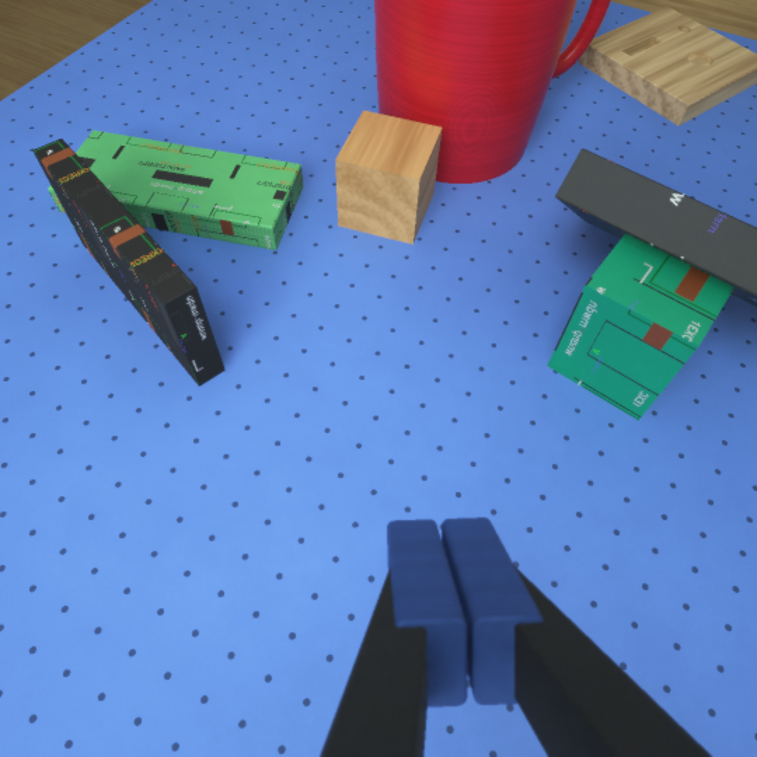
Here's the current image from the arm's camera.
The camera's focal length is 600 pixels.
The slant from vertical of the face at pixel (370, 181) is 0°.
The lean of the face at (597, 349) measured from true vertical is 0°.
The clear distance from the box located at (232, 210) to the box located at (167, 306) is 0.3 inches.
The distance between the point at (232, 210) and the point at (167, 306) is 4.0 inches.
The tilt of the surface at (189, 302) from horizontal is 90°.
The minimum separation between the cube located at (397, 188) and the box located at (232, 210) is 1.0 inches.
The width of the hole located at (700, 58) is 0.7 inches.
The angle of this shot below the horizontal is 57°.
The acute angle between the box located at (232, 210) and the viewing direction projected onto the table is 80°.
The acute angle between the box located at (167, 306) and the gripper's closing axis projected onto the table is 51°.
